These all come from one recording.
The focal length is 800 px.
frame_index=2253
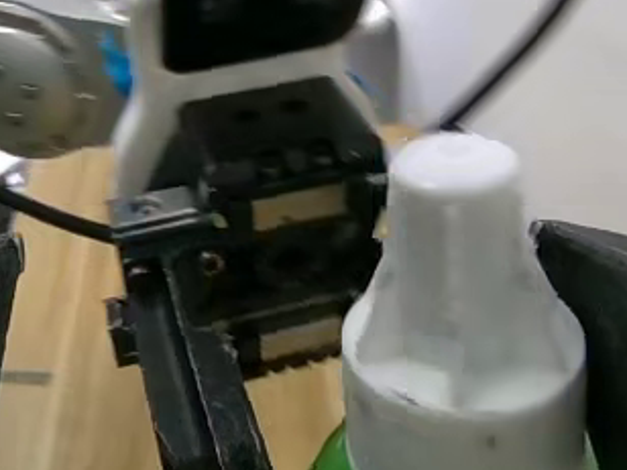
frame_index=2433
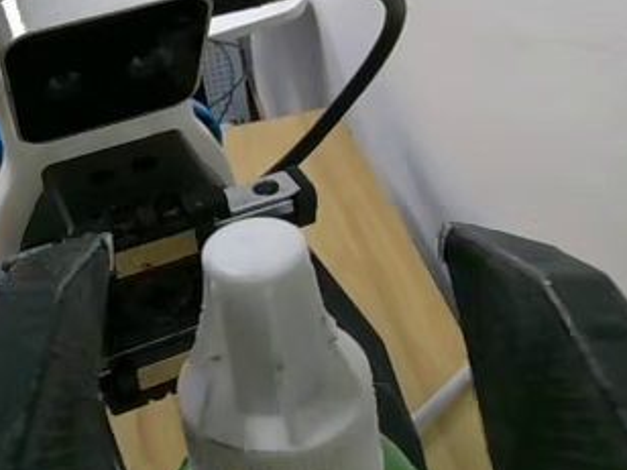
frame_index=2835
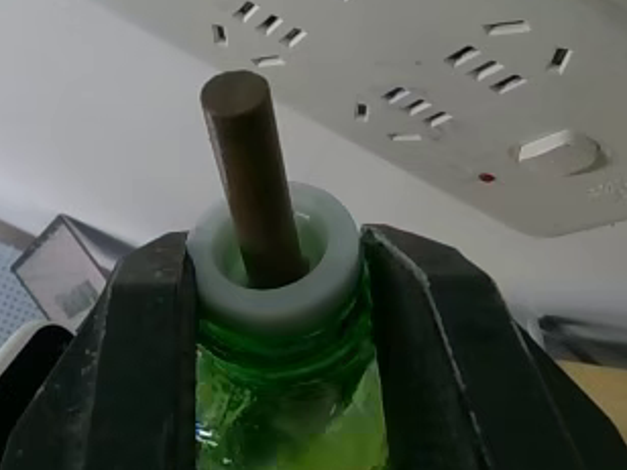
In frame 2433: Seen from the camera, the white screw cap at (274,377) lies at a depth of 98 millimeters.
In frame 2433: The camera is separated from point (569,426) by 75 millimeters.
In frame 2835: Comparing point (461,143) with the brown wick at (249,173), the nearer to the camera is the brown wick at (249,173).
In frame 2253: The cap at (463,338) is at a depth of 84 millimeters.
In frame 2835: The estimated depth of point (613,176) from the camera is 201 millimeters.
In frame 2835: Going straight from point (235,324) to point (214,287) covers 5 millimeters.
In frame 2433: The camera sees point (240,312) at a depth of 94 millimeters.
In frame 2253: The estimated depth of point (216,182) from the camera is 148 millimeters.
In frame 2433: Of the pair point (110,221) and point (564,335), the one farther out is point (110,221).
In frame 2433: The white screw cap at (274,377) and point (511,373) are 28 millimeters apart.
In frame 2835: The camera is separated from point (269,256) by 92 millimeters.
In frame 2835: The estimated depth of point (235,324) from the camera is 91 millimeters.
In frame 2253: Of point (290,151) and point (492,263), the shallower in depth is point (492,263).
